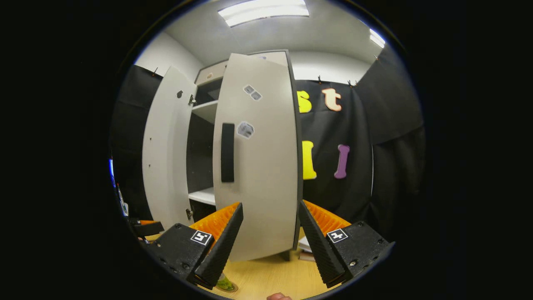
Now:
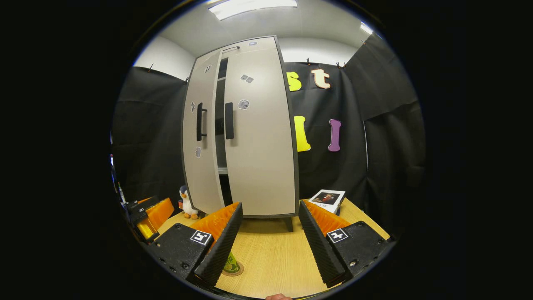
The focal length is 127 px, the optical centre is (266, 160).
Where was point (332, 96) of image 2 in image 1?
[343, 118]
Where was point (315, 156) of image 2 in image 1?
[320, 183]
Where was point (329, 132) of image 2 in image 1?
[337, 158]
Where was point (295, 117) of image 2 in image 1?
[303, 142]
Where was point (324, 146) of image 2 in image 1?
[330, 173]
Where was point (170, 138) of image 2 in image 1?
hidden
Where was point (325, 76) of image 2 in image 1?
[337, 97]
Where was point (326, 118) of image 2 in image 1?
[334, 144]
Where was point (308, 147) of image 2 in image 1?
[314, 175]
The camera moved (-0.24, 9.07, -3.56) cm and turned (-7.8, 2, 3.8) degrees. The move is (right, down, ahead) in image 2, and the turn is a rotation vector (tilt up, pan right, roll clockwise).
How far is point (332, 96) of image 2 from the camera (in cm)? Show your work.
In image 1: (343, 118)
Lens distortion: too large to triangulate
Estimated depth ~ 82.8 cm
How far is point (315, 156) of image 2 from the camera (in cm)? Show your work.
In image 1: (320, 183)
Lens distortion: too large to triangulate
Estimated depth ~ 92.3 cm
